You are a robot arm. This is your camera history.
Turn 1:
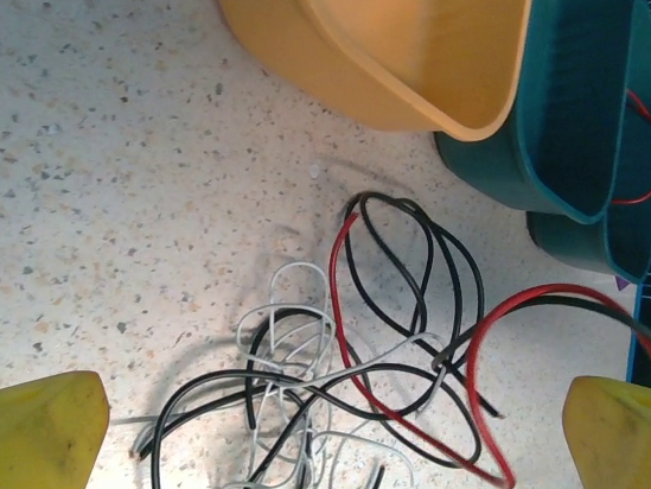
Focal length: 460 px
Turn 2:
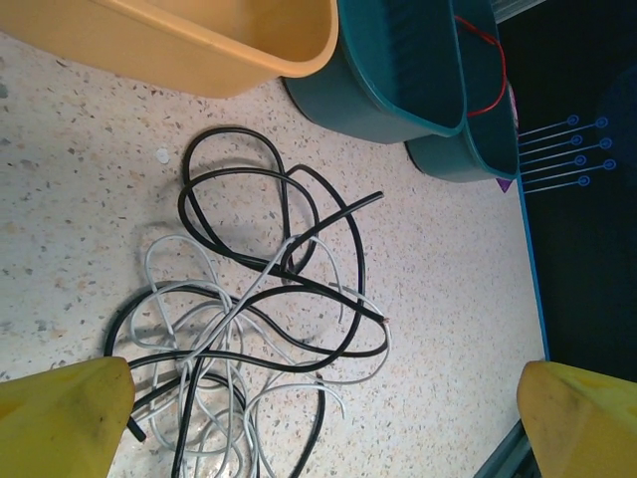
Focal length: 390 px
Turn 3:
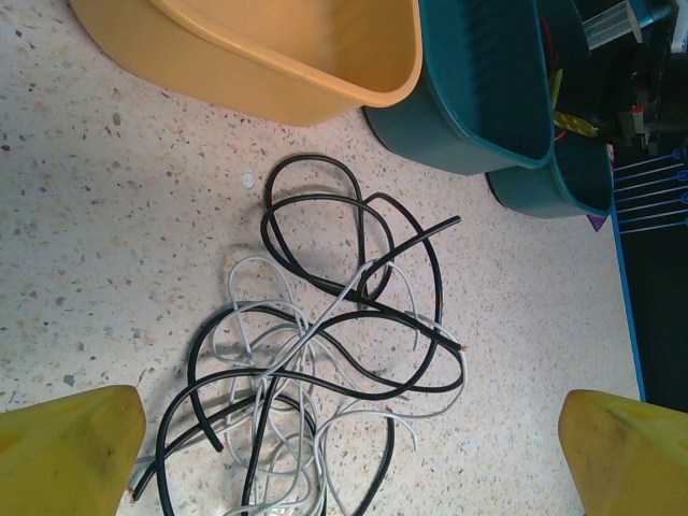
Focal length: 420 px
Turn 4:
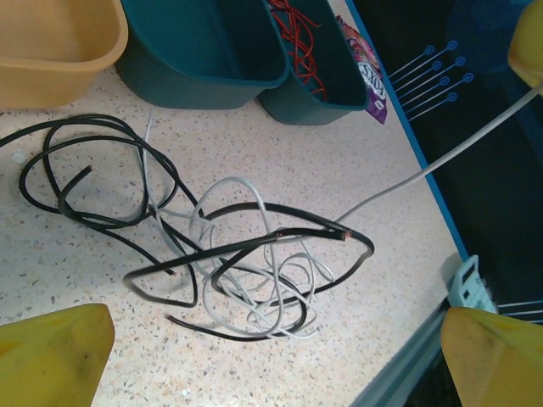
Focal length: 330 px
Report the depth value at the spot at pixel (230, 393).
24.8 cm.
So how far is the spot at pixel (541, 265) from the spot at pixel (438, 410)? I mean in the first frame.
19.2 cm.
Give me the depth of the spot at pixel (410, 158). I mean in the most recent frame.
64.3 cm.
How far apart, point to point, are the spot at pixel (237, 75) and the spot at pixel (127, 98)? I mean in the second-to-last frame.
5.3 cm.
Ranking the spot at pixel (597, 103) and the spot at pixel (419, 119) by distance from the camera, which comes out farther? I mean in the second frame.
The spot at pixel (597, 103).
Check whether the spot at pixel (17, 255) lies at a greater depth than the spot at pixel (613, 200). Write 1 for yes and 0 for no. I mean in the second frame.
0
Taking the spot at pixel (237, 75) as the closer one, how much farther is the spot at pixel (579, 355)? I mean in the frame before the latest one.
31.4 cm.
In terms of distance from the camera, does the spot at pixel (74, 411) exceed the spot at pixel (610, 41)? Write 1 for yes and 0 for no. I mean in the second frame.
0
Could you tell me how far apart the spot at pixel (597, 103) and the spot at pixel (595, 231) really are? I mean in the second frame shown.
22.0 cm.
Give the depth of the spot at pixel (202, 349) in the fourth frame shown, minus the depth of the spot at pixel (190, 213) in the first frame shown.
5.5 cm.
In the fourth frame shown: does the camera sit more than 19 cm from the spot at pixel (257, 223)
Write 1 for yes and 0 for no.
1
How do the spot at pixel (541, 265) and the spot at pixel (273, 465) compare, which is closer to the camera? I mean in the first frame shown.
The spot at pixel (273, 465).
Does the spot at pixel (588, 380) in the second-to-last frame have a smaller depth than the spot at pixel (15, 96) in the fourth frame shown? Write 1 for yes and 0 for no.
0
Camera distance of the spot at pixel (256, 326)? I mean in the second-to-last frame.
20.4 cm.
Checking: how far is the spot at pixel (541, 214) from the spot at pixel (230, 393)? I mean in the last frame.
63.9 cm.
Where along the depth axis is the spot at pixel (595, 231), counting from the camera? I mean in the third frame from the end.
65.6 cm.
